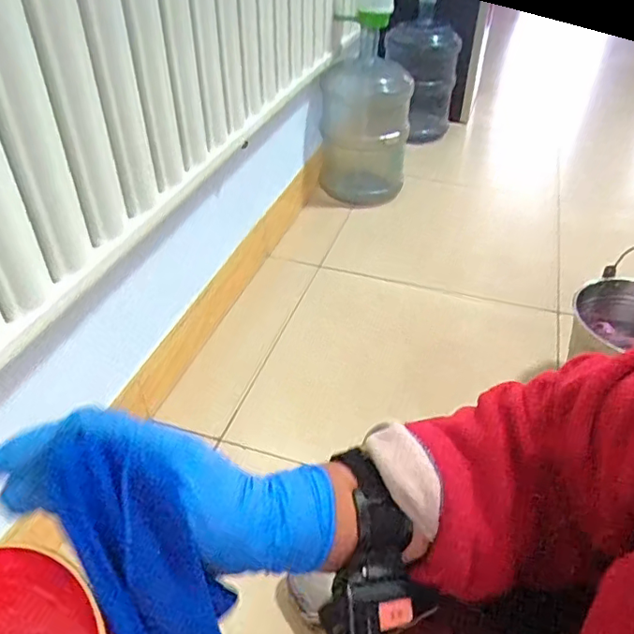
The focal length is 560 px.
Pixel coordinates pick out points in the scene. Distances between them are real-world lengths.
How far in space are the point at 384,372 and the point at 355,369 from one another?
0.235 ft

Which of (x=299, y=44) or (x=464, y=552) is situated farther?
(x=299, y=44)

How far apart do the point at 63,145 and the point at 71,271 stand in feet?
0.521

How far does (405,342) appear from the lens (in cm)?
129.5

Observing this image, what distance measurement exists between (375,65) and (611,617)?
5.396 ft

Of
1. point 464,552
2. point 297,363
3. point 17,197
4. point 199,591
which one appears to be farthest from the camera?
point 297,363

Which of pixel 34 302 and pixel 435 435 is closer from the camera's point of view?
pixel 435 435

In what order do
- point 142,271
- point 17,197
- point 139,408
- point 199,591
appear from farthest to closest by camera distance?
point 142,271 → point 139,408 → point 17,197 → point 199,591

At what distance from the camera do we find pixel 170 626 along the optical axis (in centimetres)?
27.7

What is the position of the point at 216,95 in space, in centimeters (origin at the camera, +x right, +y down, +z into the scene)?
(-17.8, -39.4, 100.2)

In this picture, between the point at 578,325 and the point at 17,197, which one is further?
the point at 578,325

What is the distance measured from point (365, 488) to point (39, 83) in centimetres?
57.6

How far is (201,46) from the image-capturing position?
936 mm

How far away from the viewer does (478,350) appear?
4.046 ft

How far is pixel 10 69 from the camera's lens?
0.582 m

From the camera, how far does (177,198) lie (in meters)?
0.977

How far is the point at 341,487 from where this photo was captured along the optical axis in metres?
0.330

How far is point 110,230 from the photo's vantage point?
800 millimetres

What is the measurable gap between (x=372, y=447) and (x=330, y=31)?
146.0cm

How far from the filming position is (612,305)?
1.074m

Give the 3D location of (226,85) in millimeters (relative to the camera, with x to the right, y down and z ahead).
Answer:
(-167, -426, 1037)

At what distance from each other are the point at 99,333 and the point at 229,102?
26.32 inches

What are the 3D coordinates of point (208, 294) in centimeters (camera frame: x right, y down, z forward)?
(-26.1, -5.4, 135.0)
